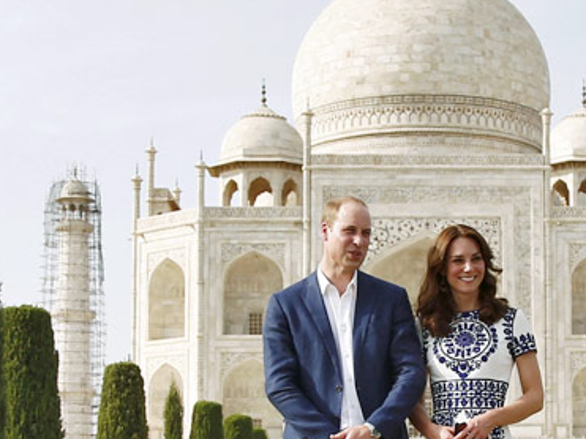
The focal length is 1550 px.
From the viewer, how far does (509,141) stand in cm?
3322

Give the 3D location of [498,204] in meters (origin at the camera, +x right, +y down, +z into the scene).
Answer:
(4.07, -0.31, 30.57)

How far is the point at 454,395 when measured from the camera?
3.63m

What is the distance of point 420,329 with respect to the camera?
3.81 meters

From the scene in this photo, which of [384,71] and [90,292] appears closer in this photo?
[384,71]

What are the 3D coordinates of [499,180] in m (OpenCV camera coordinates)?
(4.10, -0.77, 30.62)

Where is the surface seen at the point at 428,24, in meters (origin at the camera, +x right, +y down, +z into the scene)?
(2.93, -4.20, 33.54)

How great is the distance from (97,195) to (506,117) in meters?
12.2

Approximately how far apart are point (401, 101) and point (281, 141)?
3.27 meters

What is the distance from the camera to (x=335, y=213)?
3746 mm

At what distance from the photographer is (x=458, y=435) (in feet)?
11.6

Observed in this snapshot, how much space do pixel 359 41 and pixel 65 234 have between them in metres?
9.67

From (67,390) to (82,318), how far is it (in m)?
1.95

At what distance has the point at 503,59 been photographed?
111 feet

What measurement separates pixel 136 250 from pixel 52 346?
2495 cm

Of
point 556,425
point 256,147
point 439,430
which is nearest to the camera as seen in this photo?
point 439,430

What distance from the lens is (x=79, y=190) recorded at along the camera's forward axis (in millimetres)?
39522

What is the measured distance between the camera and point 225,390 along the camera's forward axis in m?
30.8

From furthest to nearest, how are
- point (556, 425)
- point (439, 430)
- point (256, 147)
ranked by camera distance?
point (256, 147) > point (556, 425) > point (439, 430)

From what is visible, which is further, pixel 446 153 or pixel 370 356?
pixel 446 153

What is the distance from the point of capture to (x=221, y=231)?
3126 cm

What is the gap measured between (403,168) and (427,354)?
27.1 m
